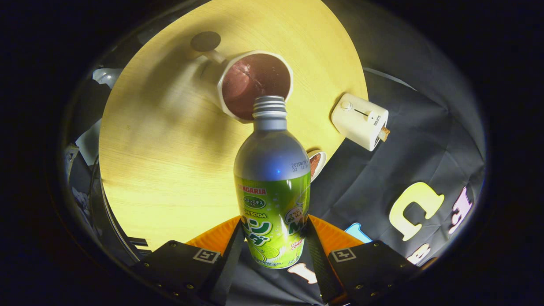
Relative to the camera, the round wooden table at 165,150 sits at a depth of 0.22 m.
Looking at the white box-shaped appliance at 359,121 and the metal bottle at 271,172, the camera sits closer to the metal bottle.
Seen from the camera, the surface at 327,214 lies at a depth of 0.65 m.
